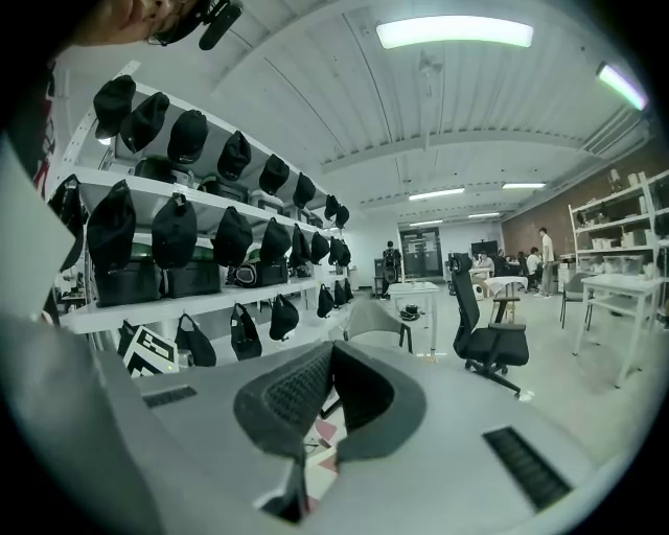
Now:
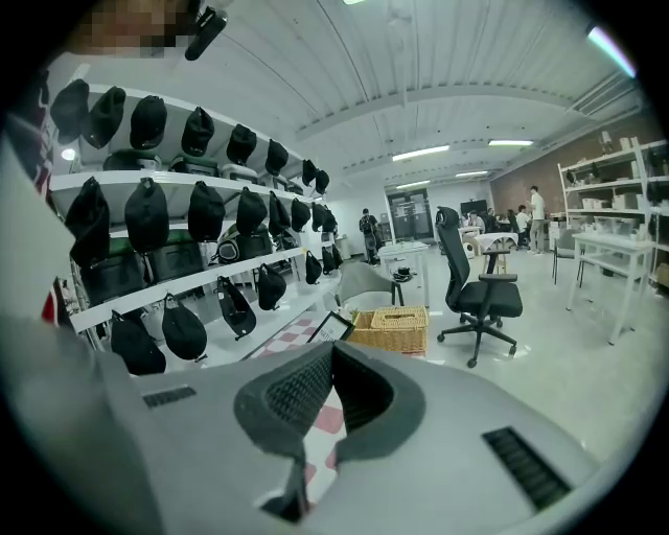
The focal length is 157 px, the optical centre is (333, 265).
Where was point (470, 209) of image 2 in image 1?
[481, 250]
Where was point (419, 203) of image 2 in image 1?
[431, 241]
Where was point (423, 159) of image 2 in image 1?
[438, 199]
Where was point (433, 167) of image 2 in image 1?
[446, 207]
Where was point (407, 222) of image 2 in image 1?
[417, 258]
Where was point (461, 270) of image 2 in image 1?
[470, 314]
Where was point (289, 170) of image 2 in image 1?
[312, 203]
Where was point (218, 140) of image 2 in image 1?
[252, 166]
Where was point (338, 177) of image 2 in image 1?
[355, 210]
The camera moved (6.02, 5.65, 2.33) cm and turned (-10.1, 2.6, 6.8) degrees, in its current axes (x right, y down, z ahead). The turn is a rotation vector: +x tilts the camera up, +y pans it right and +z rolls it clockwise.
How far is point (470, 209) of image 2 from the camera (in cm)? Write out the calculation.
In image 1: (481, 250)
Lens distortion: too large to triangulate
Estimated depth ≈ 367.6 cm
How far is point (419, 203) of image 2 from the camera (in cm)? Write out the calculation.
In image 1: (431, 241)
Lens distortion: too large to triangulate
Estimated depth ≈ 407.8 cm
